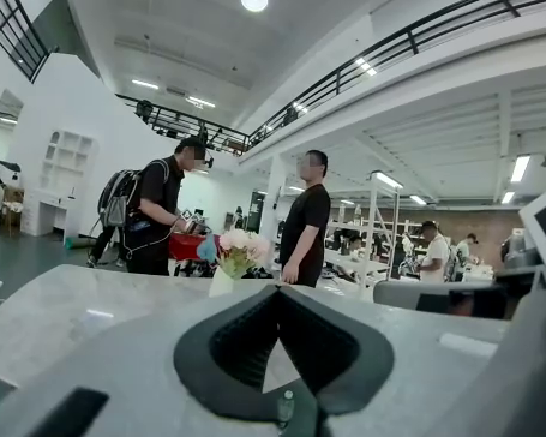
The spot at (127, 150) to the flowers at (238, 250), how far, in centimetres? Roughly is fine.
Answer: 384
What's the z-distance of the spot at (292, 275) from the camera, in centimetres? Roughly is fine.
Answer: 110
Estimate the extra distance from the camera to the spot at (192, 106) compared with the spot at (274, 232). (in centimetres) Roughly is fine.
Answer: 369
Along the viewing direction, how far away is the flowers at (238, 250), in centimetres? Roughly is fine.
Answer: 50
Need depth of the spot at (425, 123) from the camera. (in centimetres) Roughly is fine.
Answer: 182
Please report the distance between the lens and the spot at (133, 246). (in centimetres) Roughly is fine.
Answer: 105
